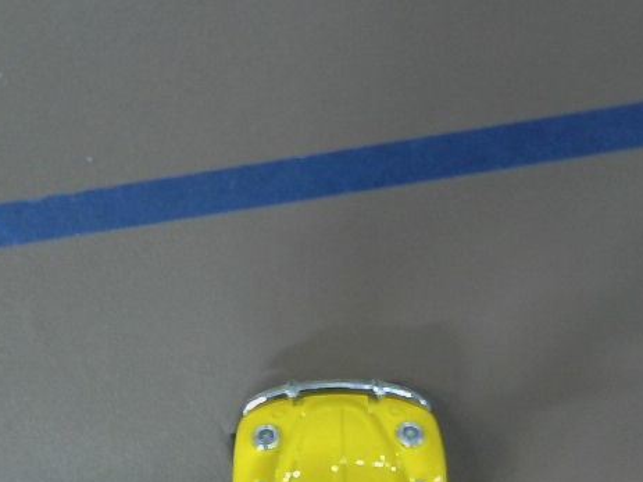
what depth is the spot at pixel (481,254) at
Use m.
I'd say 0.154 metres.
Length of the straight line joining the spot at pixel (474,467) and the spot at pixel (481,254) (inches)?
Best guess: 2.2 inches.
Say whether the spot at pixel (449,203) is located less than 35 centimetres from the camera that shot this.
yes
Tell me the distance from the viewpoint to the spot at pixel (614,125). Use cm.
15.0 centimetres, roughly.
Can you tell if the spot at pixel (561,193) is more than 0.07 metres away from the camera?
yes
